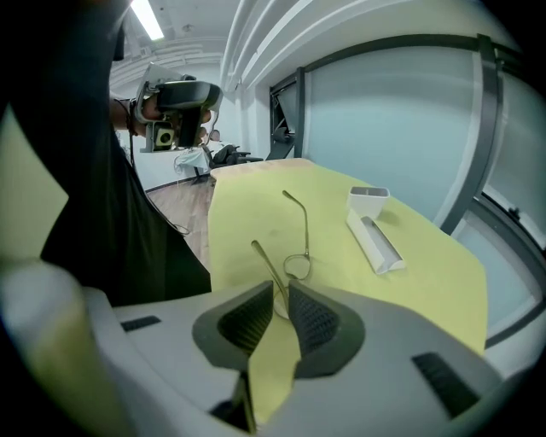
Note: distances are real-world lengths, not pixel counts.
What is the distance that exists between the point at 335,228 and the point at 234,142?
3.05 m

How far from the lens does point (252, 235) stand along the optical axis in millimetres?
307

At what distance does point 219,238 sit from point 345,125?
1315mm

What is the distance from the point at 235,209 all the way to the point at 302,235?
0.746 ft

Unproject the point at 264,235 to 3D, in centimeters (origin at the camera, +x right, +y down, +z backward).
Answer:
(-2.6, 4.5, -30.7)

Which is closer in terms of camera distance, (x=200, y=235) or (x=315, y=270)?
(x=315, y=270)

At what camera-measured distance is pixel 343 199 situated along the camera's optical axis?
45.7 cm

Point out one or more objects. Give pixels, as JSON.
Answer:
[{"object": "glasses", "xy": [298, 257]}]

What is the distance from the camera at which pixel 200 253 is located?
108.9 centimetres

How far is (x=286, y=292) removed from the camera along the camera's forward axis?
19.6cm

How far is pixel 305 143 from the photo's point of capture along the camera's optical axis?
4.916 feet

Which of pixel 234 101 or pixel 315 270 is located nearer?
pixel 315 270

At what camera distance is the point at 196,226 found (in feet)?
4.57

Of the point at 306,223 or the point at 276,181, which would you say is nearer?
the point at 306,223

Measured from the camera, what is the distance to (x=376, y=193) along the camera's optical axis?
37.4 centimetres

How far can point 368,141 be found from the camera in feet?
2.58

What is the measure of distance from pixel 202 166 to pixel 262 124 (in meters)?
1.46

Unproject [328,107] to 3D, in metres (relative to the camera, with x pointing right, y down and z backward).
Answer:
(0.527, -1.103, -1.002)
